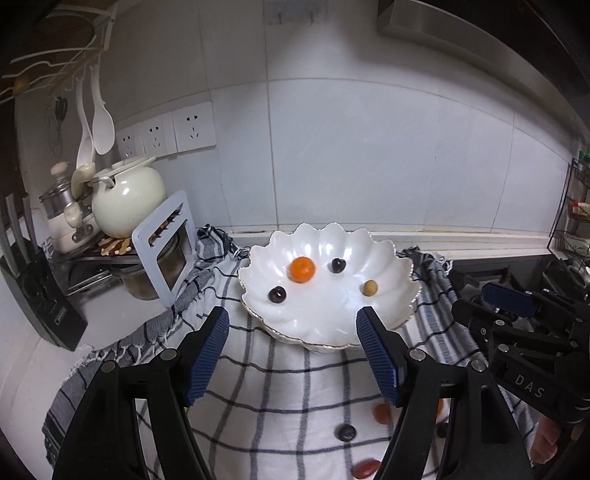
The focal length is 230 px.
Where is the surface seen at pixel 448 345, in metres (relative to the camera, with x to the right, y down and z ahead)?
(0.240, 0.145, 0.265)

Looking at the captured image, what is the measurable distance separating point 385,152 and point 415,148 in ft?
0.216

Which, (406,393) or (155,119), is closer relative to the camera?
(406,393)

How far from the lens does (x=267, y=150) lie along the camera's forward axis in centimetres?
39.3

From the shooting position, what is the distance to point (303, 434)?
0.200 meters

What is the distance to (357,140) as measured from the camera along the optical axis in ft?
1.221

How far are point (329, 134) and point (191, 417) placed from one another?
49.1 cm

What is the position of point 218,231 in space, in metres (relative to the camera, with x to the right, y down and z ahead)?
(-0.162, -0.042, 0.479)

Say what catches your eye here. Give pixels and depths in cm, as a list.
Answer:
- tan longan (370, 287): 36.3 cm
- white scalloped bowl (384, 255): 40.1 cm
- red date (382, 414): 20.3 cm
- cream teapot (127, 201): 29.7 cm
- dark fruit (346, 432): 18.8 cm

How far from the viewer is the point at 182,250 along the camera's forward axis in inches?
17.57

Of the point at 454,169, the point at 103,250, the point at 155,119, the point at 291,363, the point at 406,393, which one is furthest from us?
the point at 454,169

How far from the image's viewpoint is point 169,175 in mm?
419

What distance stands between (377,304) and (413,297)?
0.239 ft

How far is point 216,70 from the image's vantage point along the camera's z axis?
29.8 centimetres

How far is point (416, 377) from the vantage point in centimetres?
6.3

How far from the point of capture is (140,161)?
303 mm

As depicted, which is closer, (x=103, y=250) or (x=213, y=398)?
(x=213, y=398)

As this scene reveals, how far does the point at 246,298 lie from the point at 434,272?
1.106 feet
